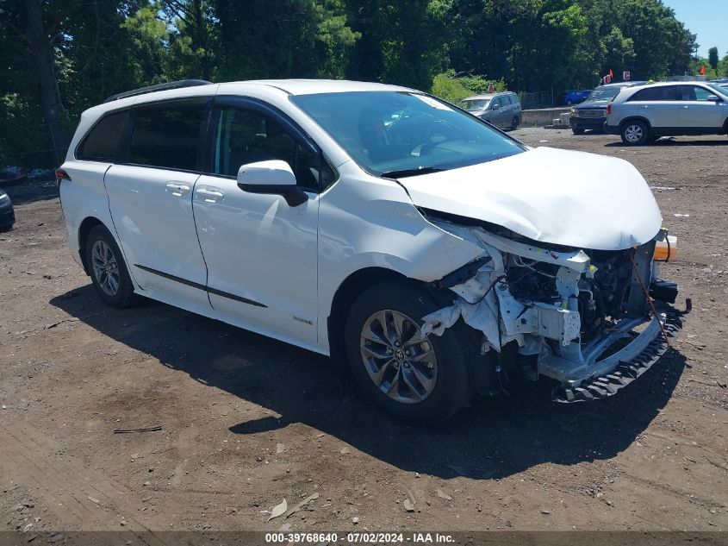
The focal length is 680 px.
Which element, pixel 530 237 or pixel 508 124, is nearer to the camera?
pixel 530 237

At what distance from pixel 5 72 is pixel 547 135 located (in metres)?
18.2

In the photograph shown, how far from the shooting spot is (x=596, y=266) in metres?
3.93

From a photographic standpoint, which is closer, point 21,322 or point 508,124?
point 21,322

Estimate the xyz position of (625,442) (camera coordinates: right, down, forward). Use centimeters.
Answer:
(144, 93, 373)

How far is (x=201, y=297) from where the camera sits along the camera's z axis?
5066mm

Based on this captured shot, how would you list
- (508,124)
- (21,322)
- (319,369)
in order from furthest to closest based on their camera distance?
(508,124) > (21,322) > (319,369)

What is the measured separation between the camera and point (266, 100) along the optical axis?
4566 millimetres

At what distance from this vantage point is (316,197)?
4.13 meters

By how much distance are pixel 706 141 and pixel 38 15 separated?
19.2 m

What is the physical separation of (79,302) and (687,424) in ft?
18.0

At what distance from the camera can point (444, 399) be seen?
371cm

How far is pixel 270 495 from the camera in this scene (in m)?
3.44

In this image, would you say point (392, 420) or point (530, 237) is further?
point (392, 420)

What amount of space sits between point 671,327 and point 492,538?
80.1 inches

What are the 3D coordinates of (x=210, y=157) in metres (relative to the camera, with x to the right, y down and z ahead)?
(-1.11, -0.84, 4.93)

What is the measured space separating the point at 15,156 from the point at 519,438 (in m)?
20.4

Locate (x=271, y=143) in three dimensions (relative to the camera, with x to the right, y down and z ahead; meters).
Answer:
(-0.61, -0.86, 4.51)

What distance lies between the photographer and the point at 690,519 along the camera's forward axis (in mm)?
3078

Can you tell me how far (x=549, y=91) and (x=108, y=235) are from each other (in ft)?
173

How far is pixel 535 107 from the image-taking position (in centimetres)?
5100

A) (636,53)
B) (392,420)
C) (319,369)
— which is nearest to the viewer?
(392,420)

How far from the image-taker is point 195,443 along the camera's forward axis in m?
3.97
